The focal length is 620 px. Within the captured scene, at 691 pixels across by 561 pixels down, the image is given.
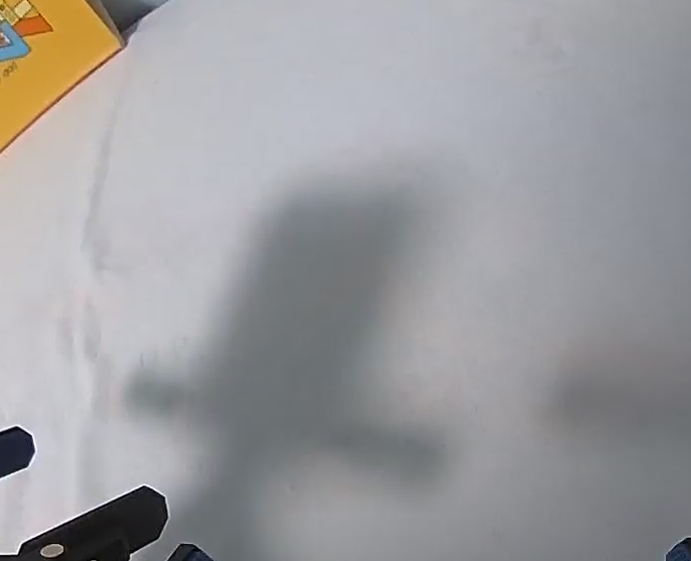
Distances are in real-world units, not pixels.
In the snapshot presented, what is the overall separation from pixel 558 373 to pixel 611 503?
50 mm

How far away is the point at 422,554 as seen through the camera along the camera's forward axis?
199mm

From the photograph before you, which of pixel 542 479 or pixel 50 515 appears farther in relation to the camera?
pixel 50 515

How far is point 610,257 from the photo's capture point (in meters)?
0.217

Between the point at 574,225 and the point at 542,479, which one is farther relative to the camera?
the point at 574,225

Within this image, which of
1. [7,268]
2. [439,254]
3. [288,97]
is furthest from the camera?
[7,268]

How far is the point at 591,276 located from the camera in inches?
8.56

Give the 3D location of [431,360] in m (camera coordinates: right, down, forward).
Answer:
(0.033, 0.030, 0.234)

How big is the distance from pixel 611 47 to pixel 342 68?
153 mm

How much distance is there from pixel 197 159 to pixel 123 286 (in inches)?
3.53

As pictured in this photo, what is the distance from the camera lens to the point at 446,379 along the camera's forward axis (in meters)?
0.227

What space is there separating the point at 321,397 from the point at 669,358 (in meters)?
0.137

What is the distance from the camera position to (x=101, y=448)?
30.4cm

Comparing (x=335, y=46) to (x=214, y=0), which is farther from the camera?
(x=214, y=0)

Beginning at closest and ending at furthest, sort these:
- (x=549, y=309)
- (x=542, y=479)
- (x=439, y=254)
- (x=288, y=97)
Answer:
(x=542, y=479), (x=549, y=309), (x=439, y=254), (x=288, y=97)

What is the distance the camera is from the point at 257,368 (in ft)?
0.899

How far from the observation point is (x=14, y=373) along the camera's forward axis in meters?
0.384

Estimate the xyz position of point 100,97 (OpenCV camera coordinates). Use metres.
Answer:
(-0.224, -0.171, 0.514)

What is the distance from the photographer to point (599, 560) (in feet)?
0.556

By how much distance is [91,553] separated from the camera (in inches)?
5.79

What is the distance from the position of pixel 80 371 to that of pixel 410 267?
211 millimetres

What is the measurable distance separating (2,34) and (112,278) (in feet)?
1.164

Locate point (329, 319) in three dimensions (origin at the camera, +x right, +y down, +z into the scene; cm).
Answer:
(-0.7, 1.7, 26.7)
